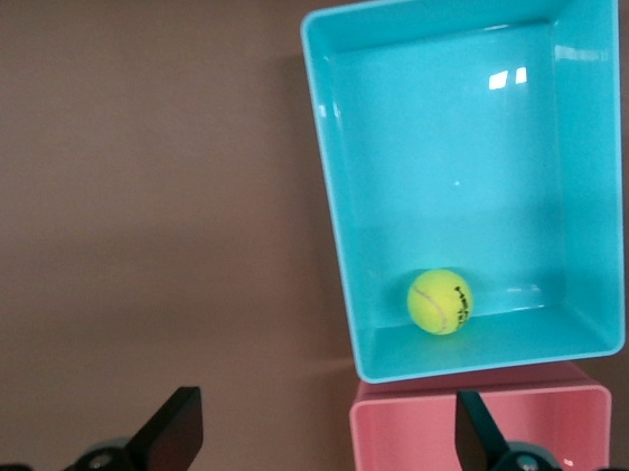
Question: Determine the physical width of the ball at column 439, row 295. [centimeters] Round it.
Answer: 6

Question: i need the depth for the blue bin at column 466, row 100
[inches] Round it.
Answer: 17

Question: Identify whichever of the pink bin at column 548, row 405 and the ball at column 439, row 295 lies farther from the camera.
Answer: pink bin

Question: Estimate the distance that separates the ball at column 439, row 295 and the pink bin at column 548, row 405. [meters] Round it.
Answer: 0.21

